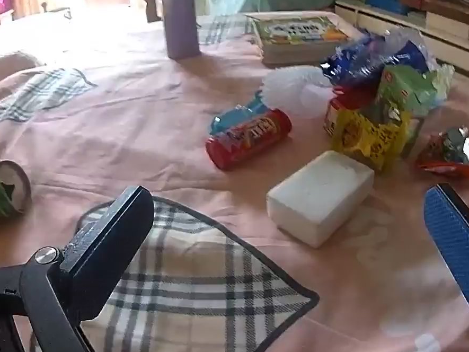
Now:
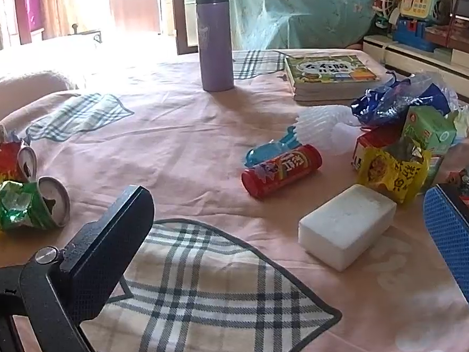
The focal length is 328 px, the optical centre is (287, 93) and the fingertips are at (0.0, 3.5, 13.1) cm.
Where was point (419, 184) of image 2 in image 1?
[398, 149]
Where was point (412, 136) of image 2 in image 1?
[388, 97]
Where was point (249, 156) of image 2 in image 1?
[214, 124]
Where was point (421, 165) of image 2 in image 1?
[399, 128]
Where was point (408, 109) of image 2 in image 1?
[384, 68]
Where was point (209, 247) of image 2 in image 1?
[173, 225]
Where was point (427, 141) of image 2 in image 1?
[405, 101]
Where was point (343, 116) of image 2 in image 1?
[313, 78]
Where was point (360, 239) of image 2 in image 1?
[336, 212]
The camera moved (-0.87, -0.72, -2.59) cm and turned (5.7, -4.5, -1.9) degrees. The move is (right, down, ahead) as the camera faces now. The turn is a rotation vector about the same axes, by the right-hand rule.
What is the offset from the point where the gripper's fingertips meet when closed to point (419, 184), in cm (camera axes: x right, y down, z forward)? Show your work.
In image 1: (398, 149)
Lens distortion: too large to triangulate
Depth: about 28.8 cm
Right of the camera: about 12.8 cm
Down from the camera: about 8.8 cm
From the fingertips = (right, down, depth) - fingertips = (12.8, 8.8, 28.8) - (0.0, 3.5, 13.1) = (12.8, 5.3, 15.7) cm
If I closed now, would that point be between the fingertips? no
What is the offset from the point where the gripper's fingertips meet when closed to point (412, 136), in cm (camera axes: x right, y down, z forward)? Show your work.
In image 1: (388, 97)
Lens distortion: small
With the camera's turn undone = (388, 97) rotated by (-5.7, 4.5, 1.9) degrees = (417, 134)
Shift in x = 417 - 412 = 5 px, too small to triangulate
Depth: about 30.7 cm
Right of the camera: about 12.4 cm
Down from the camera: about 4.3 cm
From the fingertips = (right, down, depth) - fingertips = (12.4, 4.3, 30.7) - (0.0, 3.5, 13.1) = (12.4, 0.8, 17.6) cm
If I closed now, would that point be between the fingertips? no
